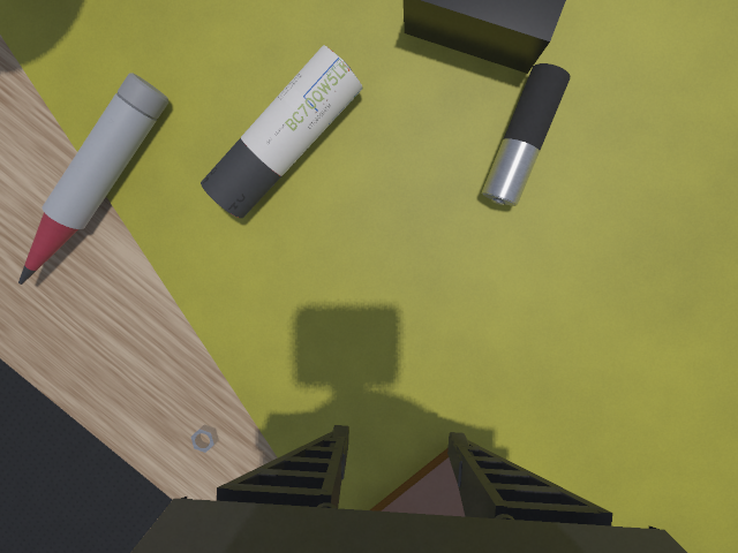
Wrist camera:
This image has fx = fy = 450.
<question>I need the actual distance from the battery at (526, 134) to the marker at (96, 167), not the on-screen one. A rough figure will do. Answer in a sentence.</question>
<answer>My estimate is 166 mm.</answer>
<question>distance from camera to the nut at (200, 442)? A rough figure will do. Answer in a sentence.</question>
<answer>It's about 202 mm away.</answer>
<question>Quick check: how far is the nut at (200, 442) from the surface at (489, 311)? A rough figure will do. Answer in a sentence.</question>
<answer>It's about 140 mm.</answer>
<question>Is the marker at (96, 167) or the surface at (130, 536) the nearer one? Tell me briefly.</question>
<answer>Looks like the marker at (96, 167).</answer>
